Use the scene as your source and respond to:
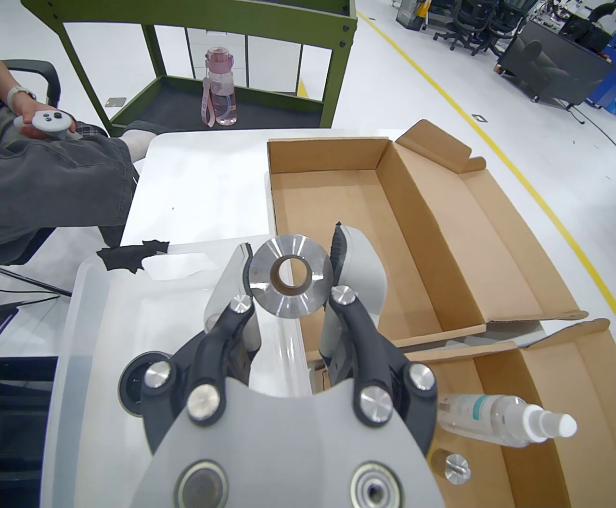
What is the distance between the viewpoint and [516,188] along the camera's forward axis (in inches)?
54.64

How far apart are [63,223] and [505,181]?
204.7 cm

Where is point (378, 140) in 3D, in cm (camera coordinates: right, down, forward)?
(13.4, -17.5, 39.0)

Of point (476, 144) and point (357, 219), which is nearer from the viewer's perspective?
point (357, 219)

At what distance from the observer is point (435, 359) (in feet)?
0.720

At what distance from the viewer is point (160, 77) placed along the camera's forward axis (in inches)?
32.95

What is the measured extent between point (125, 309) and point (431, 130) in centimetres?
53.8

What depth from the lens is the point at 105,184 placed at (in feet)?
1.352

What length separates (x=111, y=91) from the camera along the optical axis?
1544 millimetres

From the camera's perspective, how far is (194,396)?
5.6cm

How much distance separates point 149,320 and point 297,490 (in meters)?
0.306

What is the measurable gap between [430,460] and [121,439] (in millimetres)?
315

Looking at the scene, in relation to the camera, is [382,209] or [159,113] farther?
[159,113]

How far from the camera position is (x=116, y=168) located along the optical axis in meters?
0.434

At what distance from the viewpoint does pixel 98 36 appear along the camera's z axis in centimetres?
202.3

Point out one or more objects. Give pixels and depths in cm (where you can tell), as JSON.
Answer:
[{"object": "pink bottle", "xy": [220, 90], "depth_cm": 70.2}, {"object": "small spray bottle", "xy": [500, 420], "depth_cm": 16.5}, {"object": "green cart", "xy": [202, 95]}]

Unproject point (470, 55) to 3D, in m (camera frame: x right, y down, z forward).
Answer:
(2.222, -2.439, 2.753)

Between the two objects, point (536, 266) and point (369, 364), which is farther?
point (536, 266)
